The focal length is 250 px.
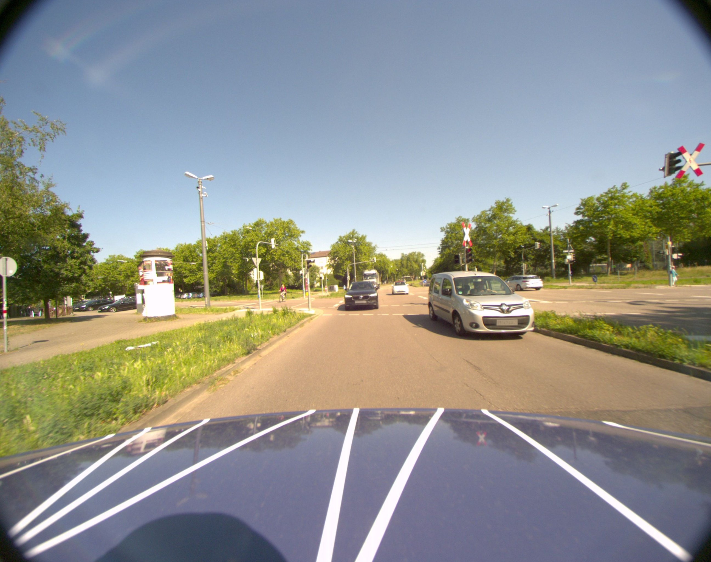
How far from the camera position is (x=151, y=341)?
8537 mm

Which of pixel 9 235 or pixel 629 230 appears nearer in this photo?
pixel 9 235

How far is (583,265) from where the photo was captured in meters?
47.8

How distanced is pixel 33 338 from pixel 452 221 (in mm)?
59950

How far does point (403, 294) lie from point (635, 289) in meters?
16.8

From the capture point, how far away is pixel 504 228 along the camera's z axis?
43.6m

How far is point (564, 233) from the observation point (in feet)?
161

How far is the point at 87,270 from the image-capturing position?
1832cm

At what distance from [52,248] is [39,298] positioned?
10.5 ft

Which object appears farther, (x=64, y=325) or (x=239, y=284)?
(x=239, y=284)

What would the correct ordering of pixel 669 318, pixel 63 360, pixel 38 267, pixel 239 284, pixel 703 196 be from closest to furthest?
pixel 63 360 < pixel 669 318 < pixel 38 267 < pixel 703 196 < pixel 239 284

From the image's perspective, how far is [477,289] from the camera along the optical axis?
910 centimetres

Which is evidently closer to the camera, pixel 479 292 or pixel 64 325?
pixel 479 292

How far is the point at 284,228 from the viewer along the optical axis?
49636mm

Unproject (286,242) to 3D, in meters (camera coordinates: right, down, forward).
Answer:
(-14.39, -8.35, 51.02)

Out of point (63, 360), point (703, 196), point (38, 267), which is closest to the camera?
point (63, 360)

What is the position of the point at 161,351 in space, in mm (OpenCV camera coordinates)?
(-4733, 1648, 6066)

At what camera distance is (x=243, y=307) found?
22886 mm

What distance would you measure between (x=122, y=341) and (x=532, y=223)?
57688mm

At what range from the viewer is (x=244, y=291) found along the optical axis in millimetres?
66789

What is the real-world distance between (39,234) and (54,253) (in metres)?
3.16

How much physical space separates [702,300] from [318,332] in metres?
17.1

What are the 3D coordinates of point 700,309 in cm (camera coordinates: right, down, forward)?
(1262, 96, 917)
